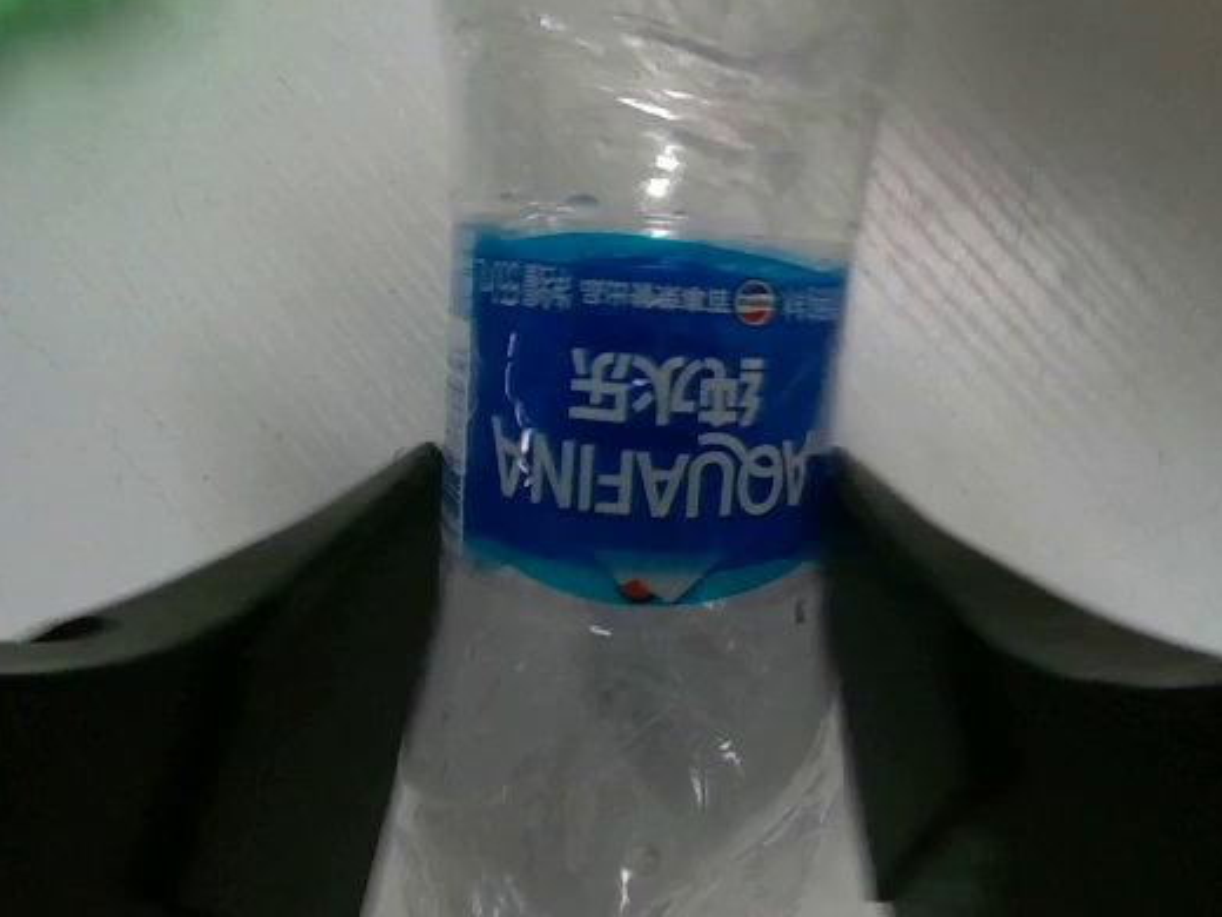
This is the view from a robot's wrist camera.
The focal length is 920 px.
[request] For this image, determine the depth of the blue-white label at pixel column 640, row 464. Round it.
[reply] Roughly 5in
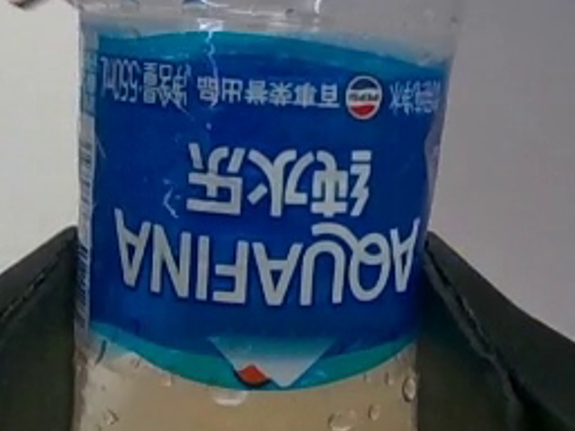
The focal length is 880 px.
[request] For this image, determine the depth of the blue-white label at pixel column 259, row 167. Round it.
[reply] Roughly 4in
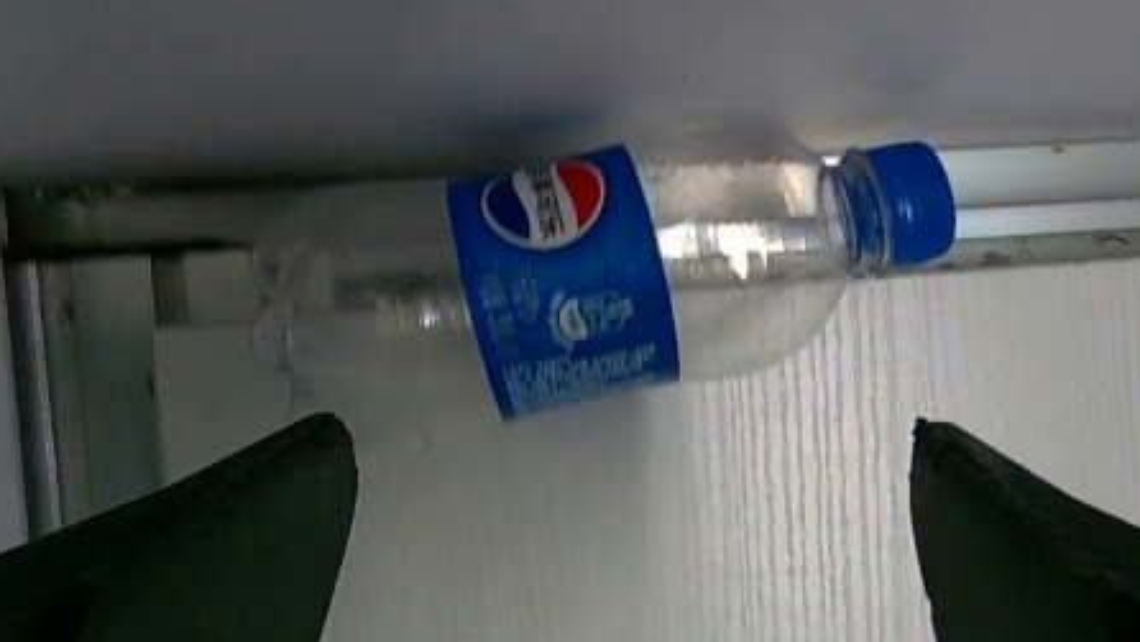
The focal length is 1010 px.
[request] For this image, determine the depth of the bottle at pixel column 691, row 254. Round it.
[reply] Roughly 9in
